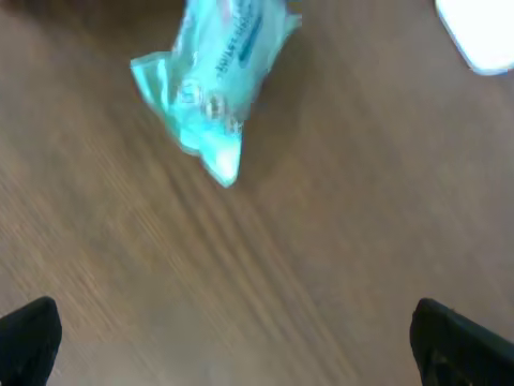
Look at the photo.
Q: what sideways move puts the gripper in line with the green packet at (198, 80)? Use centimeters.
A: 1.7cm left.
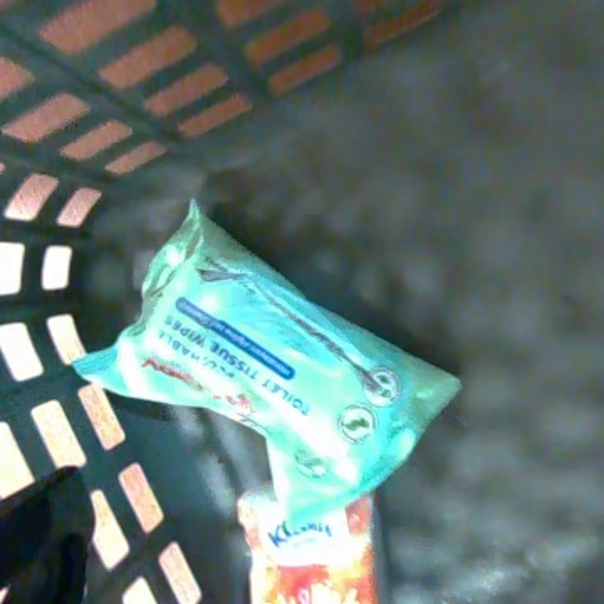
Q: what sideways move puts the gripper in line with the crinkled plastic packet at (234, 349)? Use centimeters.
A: 4.3cm left.
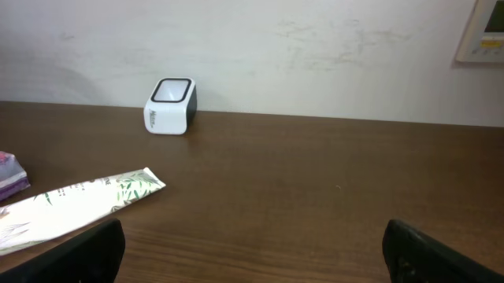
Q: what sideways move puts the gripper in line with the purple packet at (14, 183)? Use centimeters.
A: 34.0cm left.
